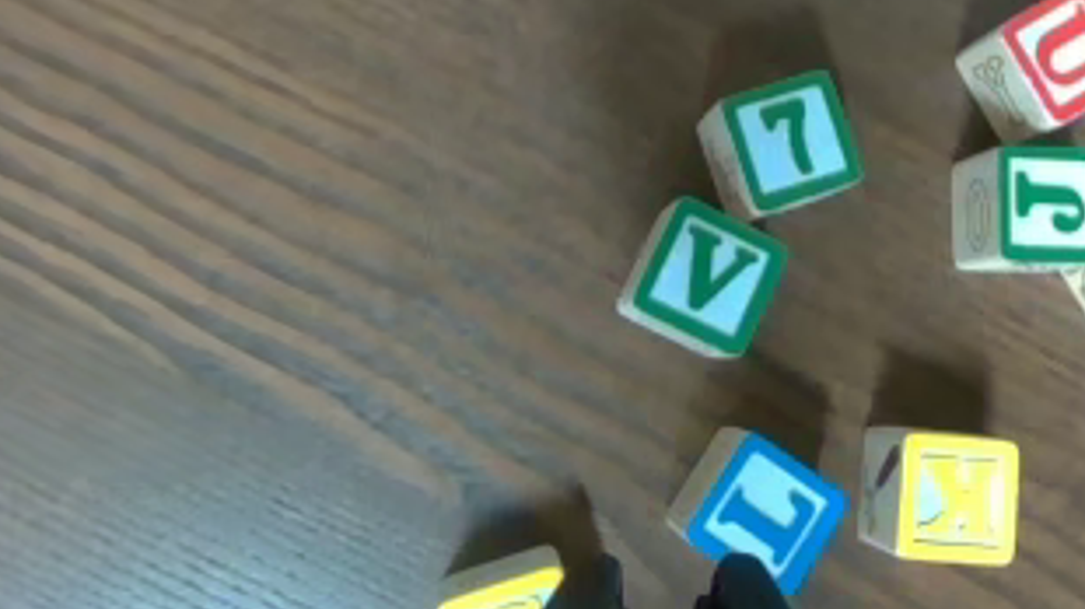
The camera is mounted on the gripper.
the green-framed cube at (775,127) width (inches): 1.4
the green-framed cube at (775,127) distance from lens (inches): 11.0
